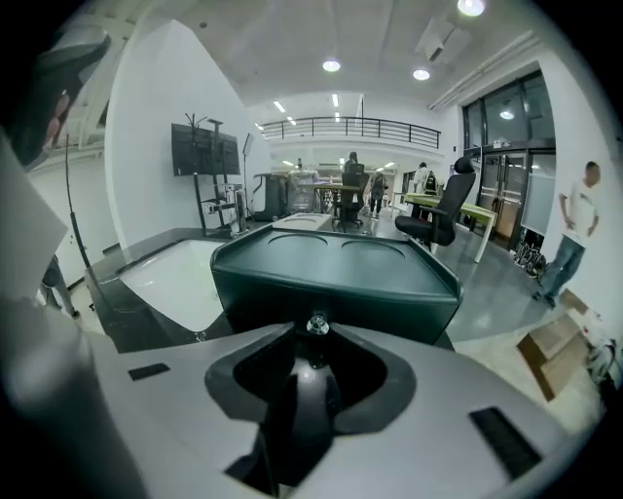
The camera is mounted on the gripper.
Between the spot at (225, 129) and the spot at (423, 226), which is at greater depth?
The spot at (225, 129) is the farther one.
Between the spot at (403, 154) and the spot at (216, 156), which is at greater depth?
The spot at (403, 154) is the farther one.
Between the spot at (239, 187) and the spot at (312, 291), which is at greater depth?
The spot at (239, 187) is the farther one.
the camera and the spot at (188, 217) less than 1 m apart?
No
